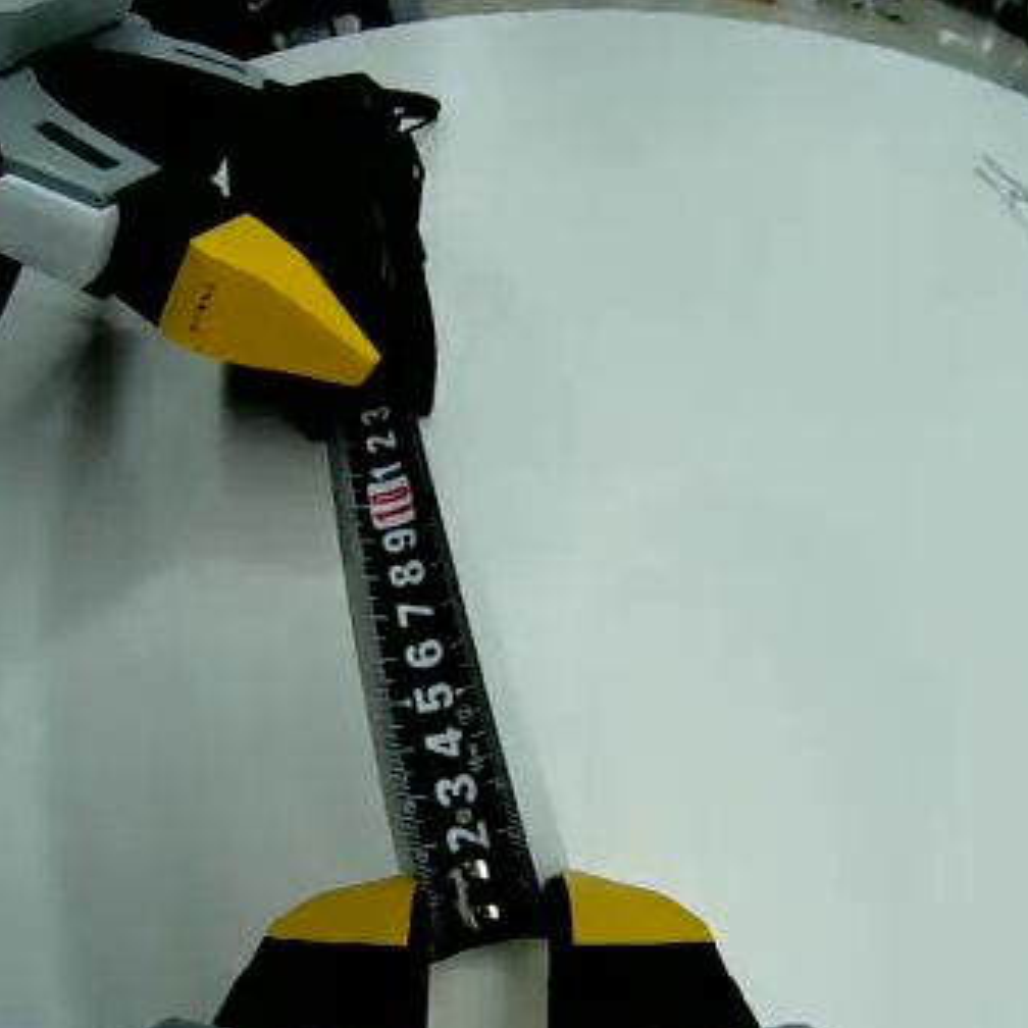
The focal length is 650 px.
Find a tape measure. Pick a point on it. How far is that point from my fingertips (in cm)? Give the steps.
Where the fingertips would meet: pixel (508, 854), depth: about 12.5 cm
Tape measure: pixel (445, 772), depth: about 11.4 cm
Ahead = object depth - fingertip depth = 11.4 - 12.5 = -1.1 cm
Right of the fingertips: about -1.2 cm
Down from the fingertips: about -2.3 cm
Total distance = sqrt(ahead^2 + right^2 + down^2) = sqrt((-1.1)^2 + (-1.2)^2 + (-2.3)^2) = 2.8 cm
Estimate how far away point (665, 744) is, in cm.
13.3
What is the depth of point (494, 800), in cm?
11.2
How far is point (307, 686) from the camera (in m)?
0.143
